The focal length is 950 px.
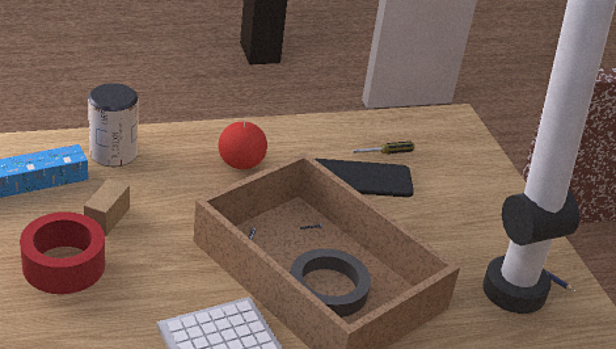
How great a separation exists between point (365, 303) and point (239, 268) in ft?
0.57

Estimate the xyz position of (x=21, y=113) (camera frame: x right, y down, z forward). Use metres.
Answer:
(-0.823, -0.176, 2.672)

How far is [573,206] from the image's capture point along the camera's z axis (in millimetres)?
1212

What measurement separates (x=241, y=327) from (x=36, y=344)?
10.00 inches

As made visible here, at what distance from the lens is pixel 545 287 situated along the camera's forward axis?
1.28m

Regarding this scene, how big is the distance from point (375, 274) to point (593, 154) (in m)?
1.27

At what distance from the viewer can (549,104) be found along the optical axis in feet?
3.73

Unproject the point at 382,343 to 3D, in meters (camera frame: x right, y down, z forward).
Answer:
(0.092, 0.210, 1.188)

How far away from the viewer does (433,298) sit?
122.3cm

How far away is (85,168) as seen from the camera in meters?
1.39

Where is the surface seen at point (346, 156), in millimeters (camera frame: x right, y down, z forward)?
(62, -28, 1524)

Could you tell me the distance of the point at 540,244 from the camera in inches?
48.37

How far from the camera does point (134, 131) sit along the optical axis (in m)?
1.42

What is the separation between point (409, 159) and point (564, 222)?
0.38m

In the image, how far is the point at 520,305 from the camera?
126.8cm

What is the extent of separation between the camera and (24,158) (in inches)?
53.76
